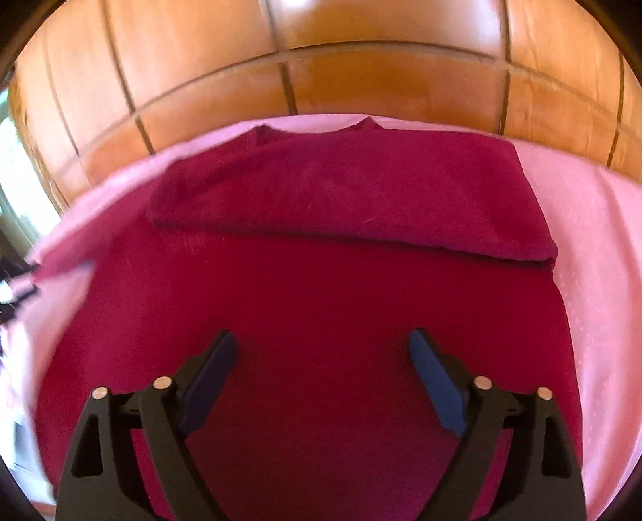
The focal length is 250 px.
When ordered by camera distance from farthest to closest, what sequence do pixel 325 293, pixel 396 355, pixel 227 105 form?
pixel 227 105 > pixel 325 293 > pixel 396 355

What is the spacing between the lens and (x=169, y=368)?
12.8 centimetres

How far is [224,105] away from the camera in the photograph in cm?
41.7

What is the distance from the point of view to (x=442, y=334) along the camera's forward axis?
12.3 cm

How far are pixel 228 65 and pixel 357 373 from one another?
522mm

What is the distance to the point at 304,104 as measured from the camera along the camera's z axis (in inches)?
15.74

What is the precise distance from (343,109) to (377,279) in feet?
1.247

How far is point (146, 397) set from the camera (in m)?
0.060

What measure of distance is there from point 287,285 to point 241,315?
0.035 meters

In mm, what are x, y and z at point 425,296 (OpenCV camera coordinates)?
(62, 21, 139)

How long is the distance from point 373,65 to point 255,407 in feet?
1.533

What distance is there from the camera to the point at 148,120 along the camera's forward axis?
0.440 meters

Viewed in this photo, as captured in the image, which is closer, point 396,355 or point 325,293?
point 396,355

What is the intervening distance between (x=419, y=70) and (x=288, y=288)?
408mm

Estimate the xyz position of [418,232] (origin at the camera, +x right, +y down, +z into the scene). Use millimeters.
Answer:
(66, -19, 160)

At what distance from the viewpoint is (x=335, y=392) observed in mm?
113

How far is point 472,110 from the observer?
12.83 inches

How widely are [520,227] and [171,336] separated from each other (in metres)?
0.266

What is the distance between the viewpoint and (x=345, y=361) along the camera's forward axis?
0.403ft

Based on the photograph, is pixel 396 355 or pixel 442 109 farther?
pixel 442 109

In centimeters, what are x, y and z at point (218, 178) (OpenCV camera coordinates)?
(-10.3, -8.4, 22.9)

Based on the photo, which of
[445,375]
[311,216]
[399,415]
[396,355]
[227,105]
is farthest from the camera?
[227,105]

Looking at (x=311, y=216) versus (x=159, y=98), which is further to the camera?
(x=159, y=98)
